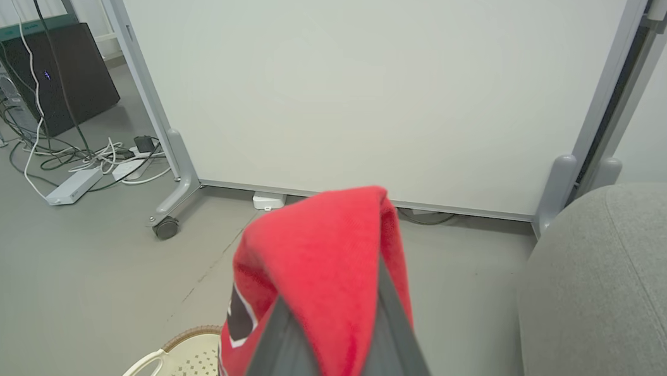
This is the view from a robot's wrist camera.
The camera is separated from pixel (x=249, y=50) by 66 centimetres.
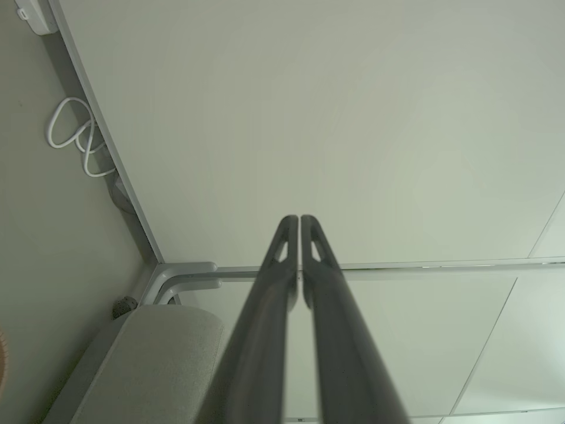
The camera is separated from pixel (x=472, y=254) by 84 centimetres.
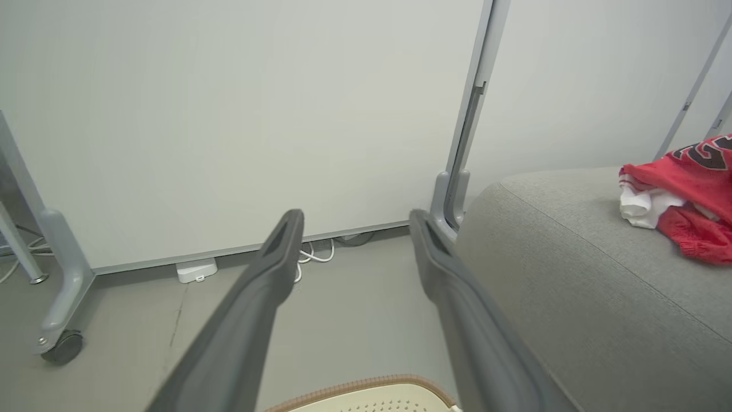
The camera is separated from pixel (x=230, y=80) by 54 centimetres.
